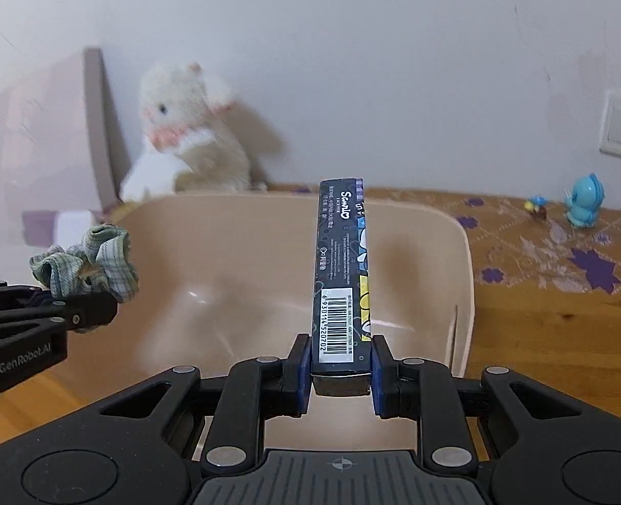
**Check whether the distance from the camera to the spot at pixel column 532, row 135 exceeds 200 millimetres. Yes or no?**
Yes.

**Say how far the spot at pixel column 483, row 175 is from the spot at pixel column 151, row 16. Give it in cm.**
Approx. 56.4 centimetres.

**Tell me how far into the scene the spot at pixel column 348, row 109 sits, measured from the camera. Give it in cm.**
Approx. 49.9 centimetres.

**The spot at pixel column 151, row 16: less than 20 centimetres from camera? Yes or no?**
No.

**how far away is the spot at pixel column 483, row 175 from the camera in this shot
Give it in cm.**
Approx. 48.9 centimetres.

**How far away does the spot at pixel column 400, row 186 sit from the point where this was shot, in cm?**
Approx. 54.4 centimetres.

